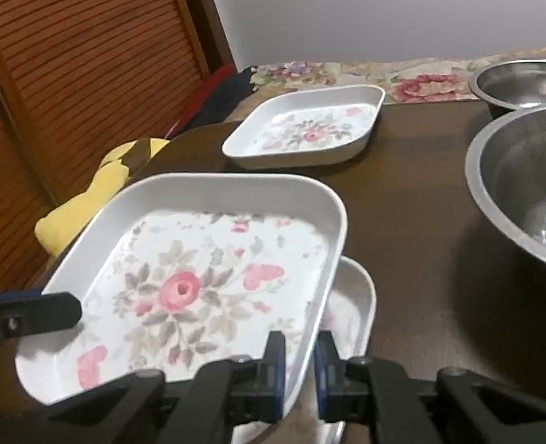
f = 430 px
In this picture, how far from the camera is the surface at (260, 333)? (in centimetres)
Approximately 16.3 centimetres.
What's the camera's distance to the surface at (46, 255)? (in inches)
It's about 35.4 inches away.
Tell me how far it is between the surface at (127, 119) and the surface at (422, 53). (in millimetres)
1594 millimetres
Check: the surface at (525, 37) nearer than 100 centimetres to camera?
nope
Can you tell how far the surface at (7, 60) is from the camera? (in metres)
The camera is 0.747 metres from the surface at (7, 60).
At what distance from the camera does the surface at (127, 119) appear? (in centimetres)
110.5 centimetres from the camera.
